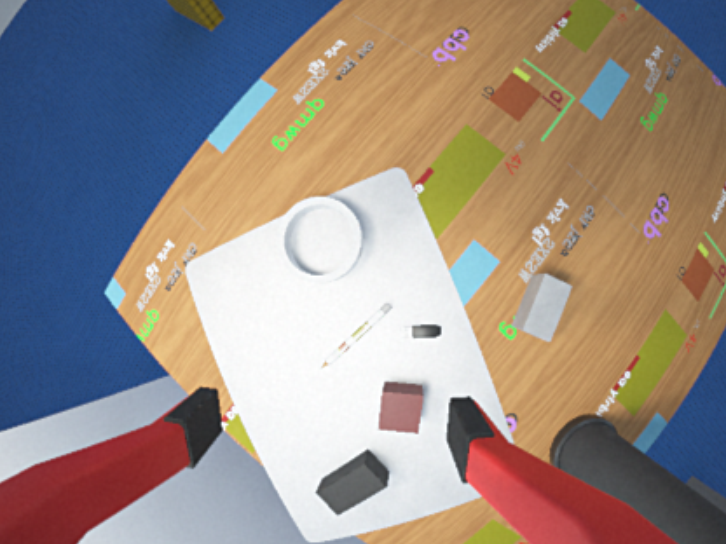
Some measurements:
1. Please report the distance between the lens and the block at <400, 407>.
Approximately 35.0 cm.
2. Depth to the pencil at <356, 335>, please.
Approximately 39.1 cm.
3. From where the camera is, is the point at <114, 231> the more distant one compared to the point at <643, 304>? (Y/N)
Y.
